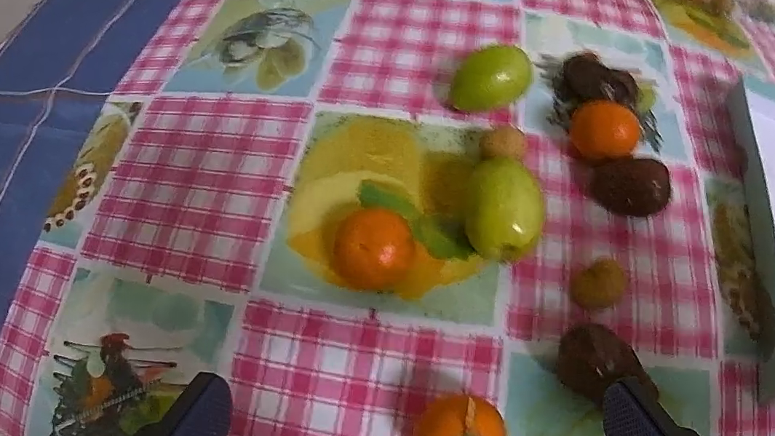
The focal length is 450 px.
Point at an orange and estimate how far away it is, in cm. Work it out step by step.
Location: (371, 243)
Edges: (373, 207), (373, 290)
Size in pixels = 290 - 207 = 83 px
Physical size ≈ 3.6 cm
Distance from the camera = focal length * physical size / size in pixels = 450 * 3.6 / 83 = 19.5 cm
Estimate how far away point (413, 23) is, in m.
0.290
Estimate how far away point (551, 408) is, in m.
0.183
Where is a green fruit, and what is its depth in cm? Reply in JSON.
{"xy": [493, 76], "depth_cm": 23.1}
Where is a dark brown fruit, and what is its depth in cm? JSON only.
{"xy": [634, 184], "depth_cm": 20.7}
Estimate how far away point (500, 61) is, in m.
0.231
